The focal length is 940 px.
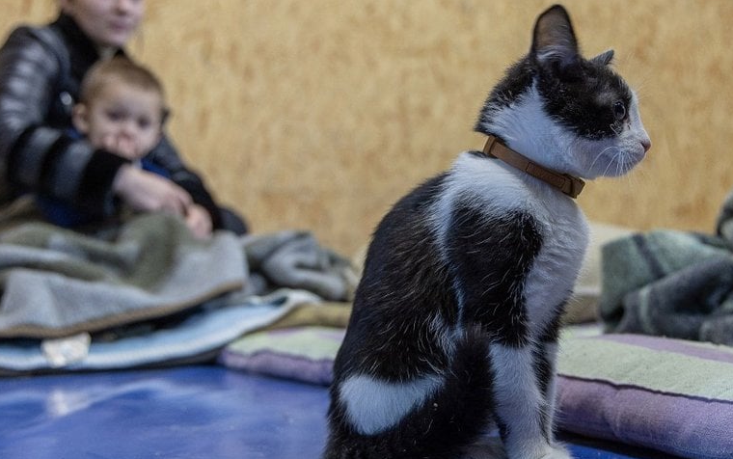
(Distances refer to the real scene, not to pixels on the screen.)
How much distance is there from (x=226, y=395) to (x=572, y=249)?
28.8 inches

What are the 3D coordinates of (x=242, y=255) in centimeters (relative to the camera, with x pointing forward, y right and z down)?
(193, -26, 5)

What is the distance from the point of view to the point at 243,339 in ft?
5.82

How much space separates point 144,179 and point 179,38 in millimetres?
879

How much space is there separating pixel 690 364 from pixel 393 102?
1.91m

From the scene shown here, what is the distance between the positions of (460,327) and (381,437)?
0.42 ft

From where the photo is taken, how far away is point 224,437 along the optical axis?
111cm

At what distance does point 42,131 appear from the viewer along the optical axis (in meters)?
1.94

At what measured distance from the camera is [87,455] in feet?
3.33

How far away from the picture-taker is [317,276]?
208 cm

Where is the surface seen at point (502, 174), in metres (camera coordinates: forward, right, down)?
(0.85, 0.12, -0.05)

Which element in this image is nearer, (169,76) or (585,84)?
(585,84)

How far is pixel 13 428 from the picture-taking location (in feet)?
3.86

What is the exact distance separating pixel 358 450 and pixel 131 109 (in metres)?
1.36

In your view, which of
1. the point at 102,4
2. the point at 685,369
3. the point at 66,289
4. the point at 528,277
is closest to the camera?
the point at 528,277

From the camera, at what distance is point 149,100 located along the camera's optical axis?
6.73 feet

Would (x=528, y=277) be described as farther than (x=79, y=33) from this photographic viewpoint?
No

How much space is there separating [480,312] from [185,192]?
146 cm

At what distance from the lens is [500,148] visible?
87 cm

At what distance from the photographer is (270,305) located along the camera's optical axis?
1923 millimetres

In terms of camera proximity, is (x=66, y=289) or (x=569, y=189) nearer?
(x=569, y=189)

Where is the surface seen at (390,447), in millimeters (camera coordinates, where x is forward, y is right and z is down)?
(862, 22, 200)

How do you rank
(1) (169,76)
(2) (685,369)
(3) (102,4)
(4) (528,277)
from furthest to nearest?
(1) (169,76) > (3) (102,4) > (2) (685,369) > (4) (528,277)
